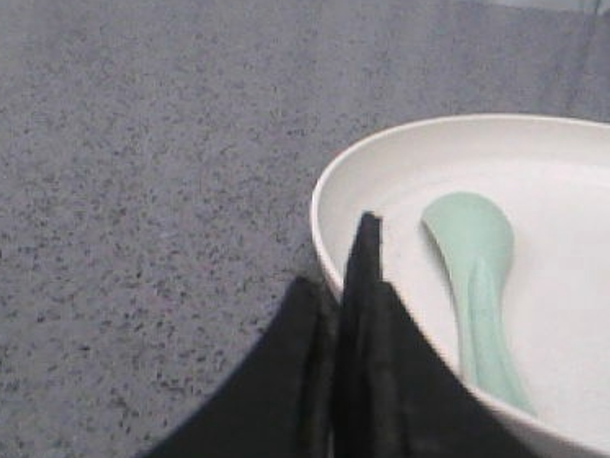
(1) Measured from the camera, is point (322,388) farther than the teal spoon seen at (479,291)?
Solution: no
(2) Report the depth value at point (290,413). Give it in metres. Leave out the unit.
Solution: 0.083
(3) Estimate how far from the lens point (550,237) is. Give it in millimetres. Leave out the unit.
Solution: 332
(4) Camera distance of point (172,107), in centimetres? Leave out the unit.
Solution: 43.4
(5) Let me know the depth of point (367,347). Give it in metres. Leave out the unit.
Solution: 0.101
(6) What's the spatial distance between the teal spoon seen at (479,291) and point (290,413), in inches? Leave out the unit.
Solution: 8.0
